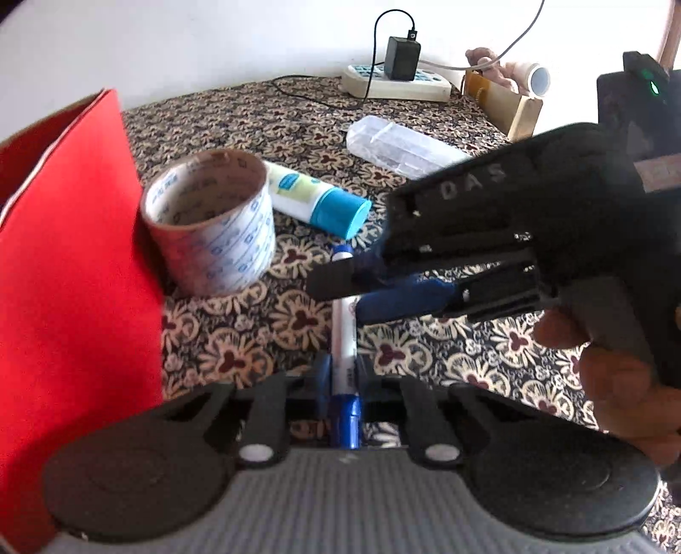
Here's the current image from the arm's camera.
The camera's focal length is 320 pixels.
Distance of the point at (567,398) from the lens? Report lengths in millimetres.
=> 161 millimetres
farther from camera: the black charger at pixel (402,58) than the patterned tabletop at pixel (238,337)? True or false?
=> True
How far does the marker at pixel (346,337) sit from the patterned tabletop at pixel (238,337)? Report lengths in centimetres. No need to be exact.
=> 7 centimetres
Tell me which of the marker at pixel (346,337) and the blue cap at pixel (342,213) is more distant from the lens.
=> The blue cap
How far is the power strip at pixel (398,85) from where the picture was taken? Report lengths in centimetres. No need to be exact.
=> 40 centimetres
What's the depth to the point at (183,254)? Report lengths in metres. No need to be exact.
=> 0.15 metres
